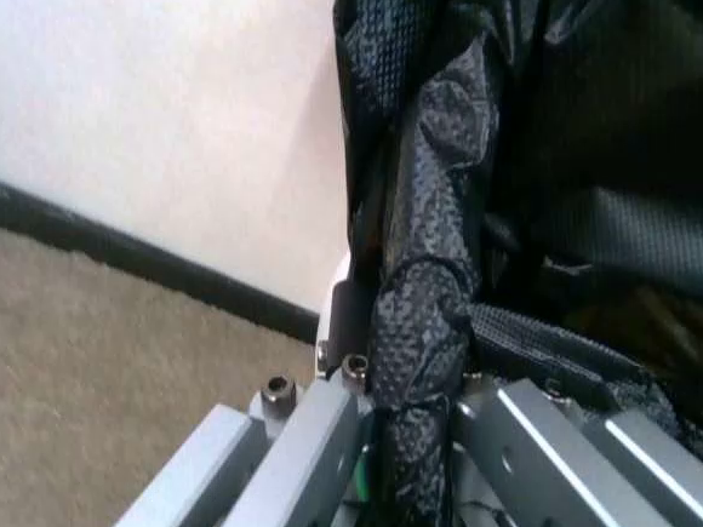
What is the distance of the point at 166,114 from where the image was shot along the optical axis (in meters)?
0.387

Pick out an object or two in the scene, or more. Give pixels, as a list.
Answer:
- garbage bag (550, 122)

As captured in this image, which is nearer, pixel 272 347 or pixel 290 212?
pixel 290 212

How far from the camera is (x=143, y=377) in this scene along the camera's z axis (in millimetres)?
460

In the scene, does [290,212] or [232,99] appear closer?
[232,99]

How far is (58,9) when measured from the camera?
32.6 cm

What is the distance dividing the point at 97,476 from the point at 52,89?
0.285m

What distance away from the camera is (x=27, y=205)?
43.0 cm

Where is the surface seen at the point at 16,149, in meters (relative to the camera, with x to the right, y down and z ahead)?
(-0.337, -0.086, 0.397)

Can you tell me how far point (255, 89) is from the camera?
0.380 m

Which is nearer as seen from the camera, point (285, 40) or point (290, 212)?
point (285, 40)

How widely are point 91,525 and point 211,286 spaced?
0.234 metres

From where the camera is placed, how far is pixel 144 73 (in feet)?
1.188

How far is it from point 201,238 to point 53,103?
173 mm

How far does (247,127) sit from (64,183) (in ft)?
0.684

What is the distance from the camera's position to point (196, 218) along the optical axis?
465 mm

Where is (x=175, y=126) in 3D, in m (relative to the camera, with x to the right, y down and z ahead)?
(-0.176, -0.103, 0.396)

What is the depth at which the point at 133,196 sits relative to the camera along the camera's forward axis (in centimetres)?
44.0
